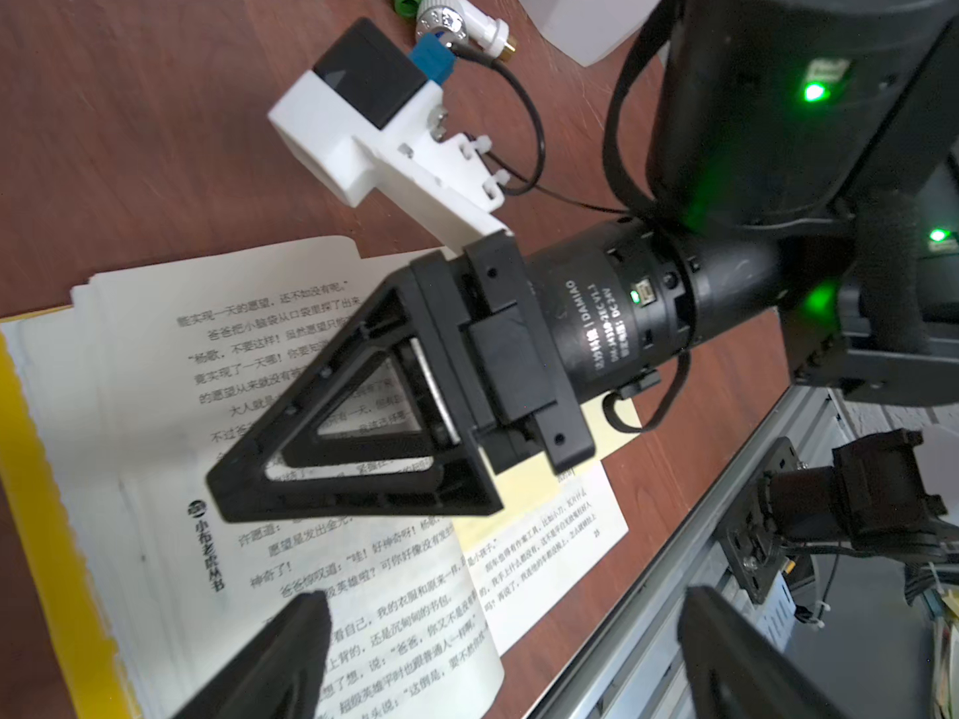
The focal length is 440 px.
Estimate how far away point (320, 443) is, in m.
0.152
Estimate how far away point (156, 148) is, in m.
0.207
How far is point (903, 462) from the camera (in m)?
0.349
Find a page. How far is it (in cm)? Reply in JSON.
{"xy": [525, 568], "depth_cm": 25.8}
